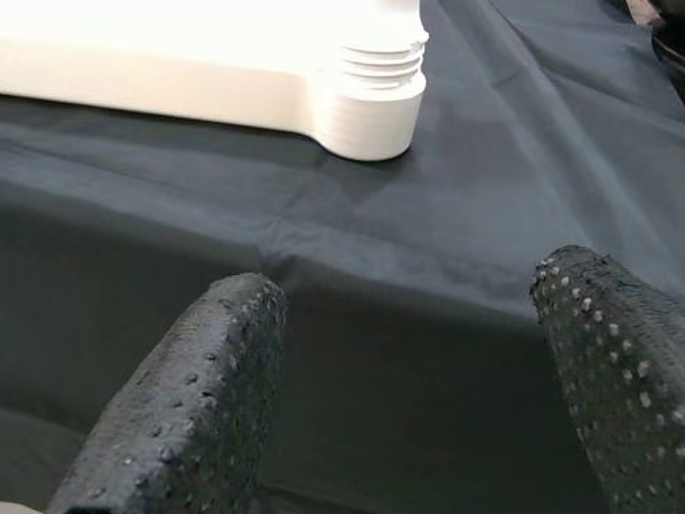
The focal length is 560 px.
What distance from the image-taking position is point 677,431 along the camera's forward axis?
6.2 centimetres

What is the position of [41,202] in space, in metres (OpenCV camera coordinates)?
(-0.144, -0.026, 0.271)

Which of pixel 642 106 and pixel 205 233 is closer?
pixel 205 233

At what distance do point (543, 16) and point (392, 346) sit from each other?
351 mm

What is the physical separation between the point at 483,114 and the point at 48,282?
26.5 cm

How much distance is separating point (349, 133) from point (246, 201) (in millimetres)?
62

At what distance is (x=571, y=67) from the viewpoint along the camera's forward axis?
1.260 feet

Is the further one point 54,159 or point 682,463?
point 54,159

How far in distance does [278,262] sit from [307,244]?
15 millimetres

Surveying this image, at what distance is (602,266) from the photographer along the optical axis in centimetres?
8.8

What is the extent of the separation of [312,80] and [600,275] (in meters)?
0.219

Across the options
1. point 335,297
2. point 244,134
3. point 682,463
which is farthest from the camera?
point 244,134

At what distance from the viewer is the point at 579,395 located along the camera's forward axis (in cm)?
8.4

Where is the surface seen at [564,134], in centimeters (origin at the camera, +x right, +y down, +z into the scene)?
(13.1, -7.2, 31.6)

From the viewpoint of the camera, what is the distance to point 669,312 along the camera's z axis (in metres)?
0.074

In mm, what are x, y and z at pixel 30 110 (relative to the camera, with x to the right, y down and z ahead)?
(-174, -82, 313)

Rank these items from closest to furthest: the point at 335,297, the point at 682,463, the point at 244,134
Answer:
the point at 682,463
the point at 335,297
the point at 244,134

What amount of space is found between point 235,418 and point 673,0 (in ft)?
1.685

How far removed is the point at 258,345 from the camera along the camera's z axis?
8.5 centimetres

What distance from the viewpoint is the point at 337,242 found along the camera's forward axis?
0.802ft

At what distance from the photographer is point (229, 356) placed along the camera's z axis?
7.4 cm

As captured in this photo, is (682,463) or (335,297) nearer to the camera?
(682,463)

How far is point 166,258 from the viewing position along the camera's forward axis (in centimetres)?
26.1
